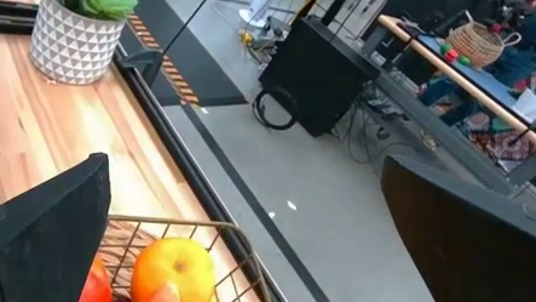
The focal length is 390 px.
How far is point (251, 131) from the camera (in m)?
2.323
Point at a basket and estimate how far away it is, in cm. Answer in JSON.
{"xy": [478, 44], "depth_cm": 241.2}
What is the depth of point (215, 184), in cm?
184.0
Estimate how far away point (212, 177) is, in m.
1.862
